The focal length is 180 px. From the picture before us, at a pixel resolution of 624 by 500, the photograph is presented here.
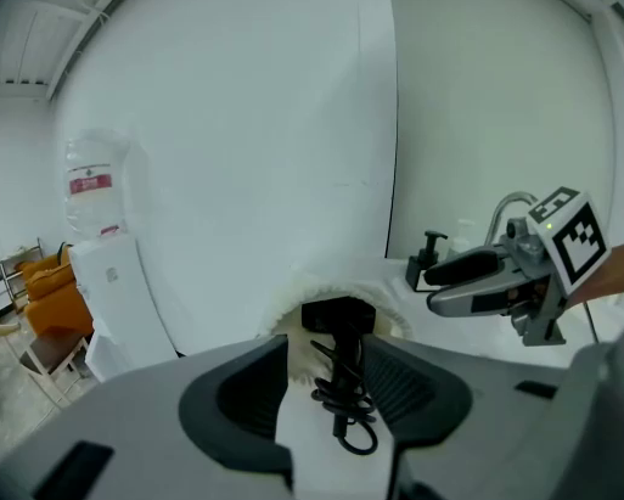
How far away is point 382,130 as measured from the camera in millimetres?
380

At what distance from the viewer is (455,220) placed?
0.539 metres

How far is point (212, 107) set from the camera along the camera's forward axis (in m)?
0.461

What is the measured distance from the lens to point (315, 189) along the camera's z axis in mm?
468

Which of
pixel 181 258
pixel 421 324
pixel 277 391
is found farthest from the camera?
pixel 181 258

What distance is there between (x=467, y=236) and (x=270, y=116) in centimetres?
60.1

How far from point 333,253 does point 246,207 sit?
29.5cm

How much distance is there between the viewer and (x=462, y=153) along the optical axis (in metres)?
0.464

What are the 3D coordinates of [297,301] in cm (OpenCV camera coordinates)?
(-1.8, 6.2, 21.9)

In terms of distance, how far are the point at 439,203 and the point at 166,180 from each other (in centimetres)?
100.7

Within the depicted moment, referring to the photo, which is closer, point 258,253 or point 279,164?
point 279,164

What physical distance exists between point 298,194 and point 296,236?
12.0 centimetres

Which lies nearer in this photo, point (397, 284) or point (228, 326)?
point (397, 284)

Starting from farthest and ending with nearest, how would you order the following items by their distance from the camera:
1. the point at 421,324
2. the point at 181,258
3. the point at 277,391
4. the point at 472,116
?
the point at 181,258 → the point at 472,116 → the point at 421,324 → the point at 277,391

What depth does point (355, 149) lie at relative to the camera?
0.410 metres

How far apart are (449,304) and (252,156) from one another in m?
0.555

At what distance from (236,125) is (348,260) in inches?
20.28

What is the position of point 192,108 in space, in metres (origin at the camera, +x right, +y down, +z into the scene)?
(-0.414, -0.470, 0.476)

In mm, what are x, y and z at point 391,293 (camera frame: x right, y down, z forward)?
(188, 106, 408)

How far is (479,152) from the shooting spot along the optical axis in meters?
0.444

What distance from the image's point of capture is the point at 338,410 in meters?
0.152

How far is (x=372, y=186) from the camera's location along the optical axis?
1.406 feet

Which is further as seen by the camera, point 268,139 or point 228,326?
point 228,326
